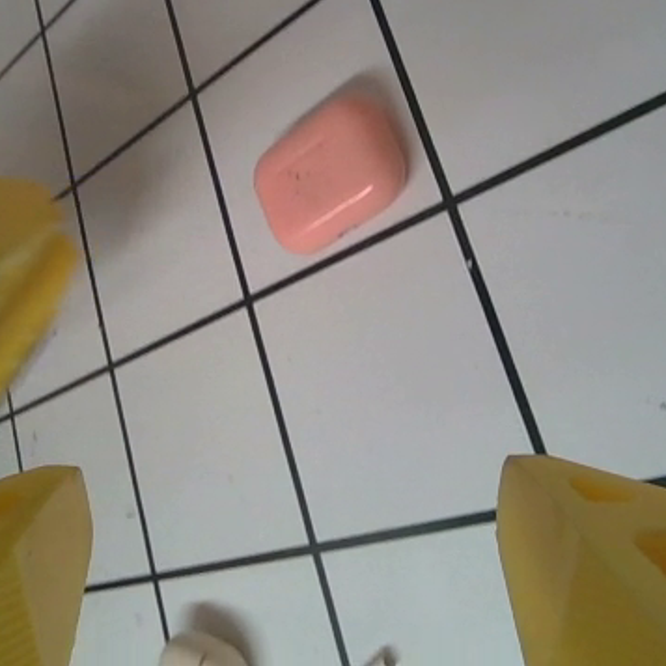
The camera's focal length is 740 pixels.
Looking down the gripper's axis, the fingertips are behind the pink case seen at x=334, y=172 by 6.8 in.
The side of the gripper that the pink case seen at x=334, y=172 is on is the right.
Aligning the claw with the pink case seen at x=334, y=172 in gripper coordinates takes 0.7 in right and 1.0 in down.
